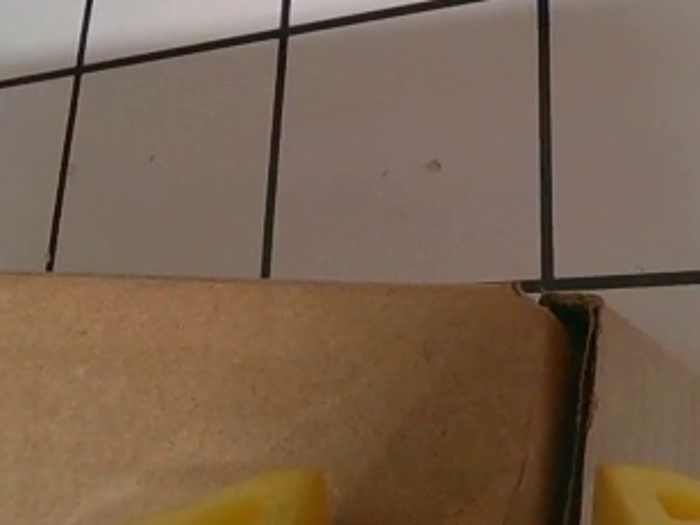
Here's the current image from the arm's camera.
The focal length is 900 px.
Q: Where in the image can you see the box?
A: 126,426
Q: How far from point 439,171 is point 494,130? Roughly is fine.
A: around 2 centimetres
